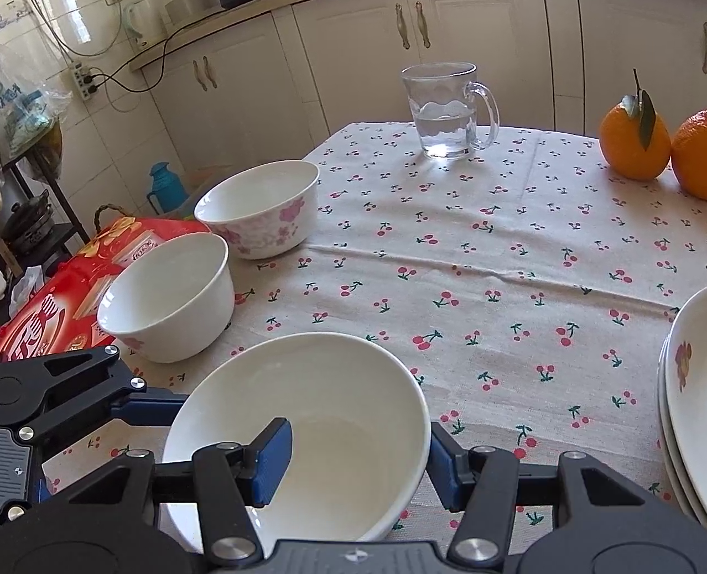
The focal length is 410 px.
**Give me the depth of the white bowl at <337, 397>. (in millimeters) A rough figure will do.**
162

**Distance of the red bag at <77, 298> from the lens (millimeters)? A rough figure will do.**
463

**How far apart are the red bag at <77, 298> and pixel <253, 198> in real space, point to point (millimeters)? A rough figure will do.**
300

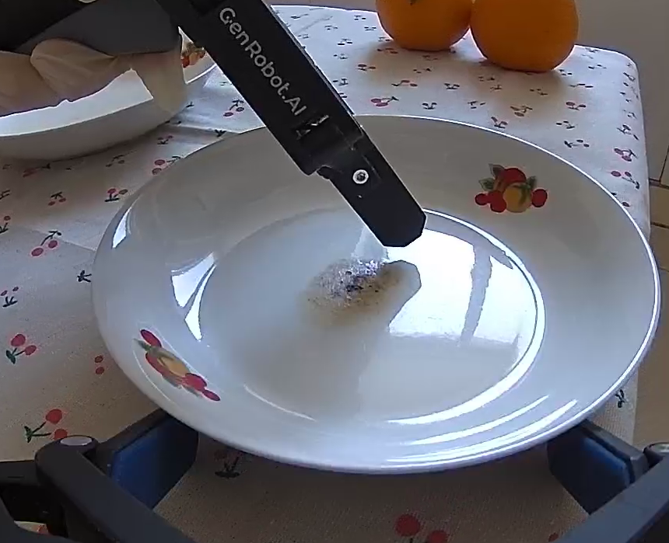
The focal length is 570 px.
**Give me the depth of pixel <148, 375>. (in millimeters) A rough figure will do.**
124

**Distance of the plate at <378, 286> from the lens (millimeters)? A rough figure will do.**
181

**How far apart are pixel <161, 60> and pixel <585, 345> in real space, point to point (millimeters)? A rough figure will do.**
154

